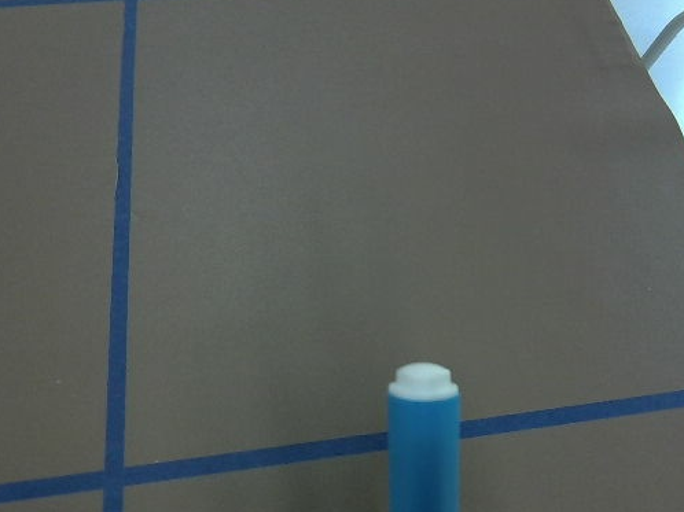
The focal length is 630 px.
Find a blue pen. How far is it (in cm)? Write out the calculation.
Location: (423, 394)
Opposite edges: (390, 505), (458, 505)
Size in pixels = 458 - 390 = 68 px
Physical size ≈ 2.2 cm
Distance = focal length * physical size / size in pixels = 630 * 2.2 / 68 = 20.4 cm
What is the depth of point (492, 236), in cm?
42.1
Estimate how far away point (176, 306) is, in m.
0.38
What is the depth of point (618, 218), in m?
0.43
